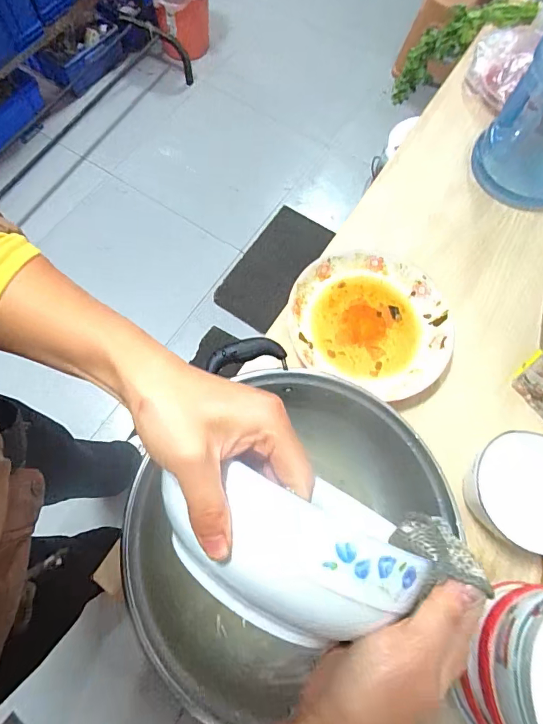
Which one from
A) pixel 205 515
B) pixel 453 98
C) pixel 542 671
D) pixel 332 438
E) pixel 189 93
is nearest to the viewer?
pixel 205 515

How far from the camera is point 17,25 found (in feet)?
3.760

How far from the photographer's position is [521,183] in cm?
63.9

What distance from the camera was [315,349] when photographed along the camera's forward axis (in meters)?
0.534

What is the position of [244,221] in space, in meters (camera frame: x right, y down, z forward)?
(-0.095, -0.500, 1.445)

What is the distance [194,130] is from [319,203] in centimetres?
59.9

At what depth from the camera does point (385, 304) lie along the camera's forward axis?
0.565m

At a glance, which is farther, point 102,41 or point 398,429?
point 102,41

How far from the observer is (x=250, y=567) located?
8.65 inches

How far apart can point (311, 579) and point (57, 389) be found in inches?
44.80

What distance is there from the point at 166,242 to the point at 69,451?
0.946 metres

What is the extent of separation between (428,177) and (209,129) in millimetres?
1233

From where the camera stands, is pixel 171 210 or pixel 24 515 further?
pixel 171 210

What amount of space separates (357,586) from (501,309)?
48.8cm

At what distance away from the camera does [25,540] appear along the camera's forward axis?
37.4 cm

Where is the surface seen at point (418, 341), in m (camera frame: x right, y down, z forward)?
(0.185, -0.028, 0.547)

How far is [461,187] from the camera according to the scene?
2.101 feet

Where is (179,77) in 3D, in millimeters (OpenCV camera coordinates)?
(-380, -1176, 1615)

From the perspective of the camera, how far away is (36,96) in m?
1.427

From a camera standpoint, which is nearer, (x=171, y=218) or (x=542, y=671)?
(x=542, y=671)

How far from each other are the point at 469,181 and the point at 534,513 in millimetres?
474

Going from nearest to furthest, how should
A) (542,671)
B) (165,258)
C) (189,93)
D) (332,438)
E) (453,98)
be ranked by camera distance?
(542,671) < (332,438) < (453,98) < (165,258) < (189,93)

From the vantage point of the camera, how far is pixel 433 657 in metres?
0.223
